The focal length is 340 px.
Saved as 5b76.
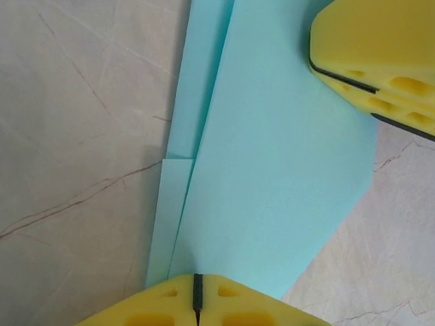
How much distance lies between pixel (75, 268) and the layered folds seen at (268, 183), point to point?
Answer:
6.0cm
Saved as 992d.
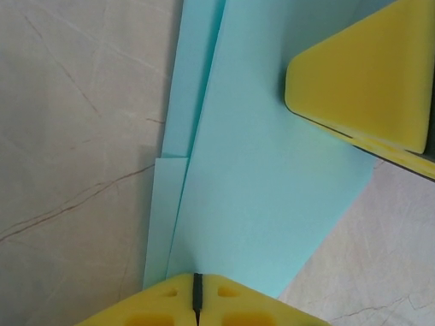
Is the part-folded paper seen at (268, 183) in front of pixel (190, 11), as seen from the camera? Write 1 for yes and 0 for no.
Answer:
0
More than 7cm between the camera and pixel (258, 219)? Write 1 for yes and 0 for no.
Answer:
1
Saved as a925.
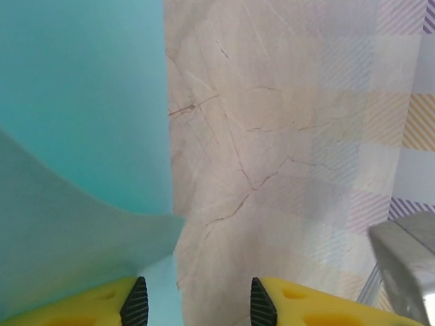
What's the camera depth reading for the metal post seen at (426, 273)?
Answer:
10.2cm
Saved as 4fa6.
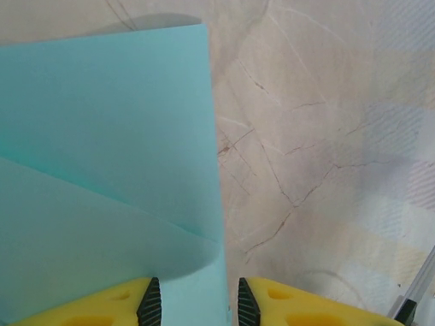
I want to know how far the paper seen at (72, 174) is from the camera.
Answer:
6.7cm
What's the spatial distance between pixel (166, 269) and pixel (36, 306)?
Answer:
3.6cm
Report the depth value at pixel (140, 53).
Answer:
7.3cm
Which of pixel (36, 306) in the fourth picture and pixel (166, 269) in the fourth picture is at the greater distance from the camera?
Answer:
Pixel (166, 269) in the fourth picture
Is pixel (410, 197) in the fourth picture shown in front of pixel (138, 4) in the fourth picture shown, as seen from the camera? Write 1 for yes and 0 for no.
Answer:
0
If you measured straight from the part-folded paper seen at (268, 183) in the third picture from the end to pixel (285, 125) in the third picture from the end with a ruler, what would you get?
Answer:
1.9cm
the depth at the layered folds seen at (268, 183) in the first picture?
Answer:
10.5cm
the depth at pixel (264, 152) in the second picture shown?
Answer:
10.2cm
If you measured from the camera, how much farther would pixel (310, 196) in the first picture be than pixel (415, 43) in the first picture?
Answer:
4.2cm
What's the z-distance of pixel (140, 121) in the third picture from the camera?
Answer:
8.7cm
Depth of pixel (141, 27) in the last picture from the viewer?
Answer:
7.2cm
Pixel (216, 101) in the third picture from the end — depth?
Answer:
8.9cm
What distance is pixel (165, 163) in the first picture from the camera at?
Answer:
8.4cm
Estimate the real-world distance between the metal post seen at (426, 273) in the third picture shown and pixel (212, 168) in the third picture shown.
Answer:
7.3cm
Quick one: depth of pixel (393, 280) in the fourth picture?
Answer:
34.2cm
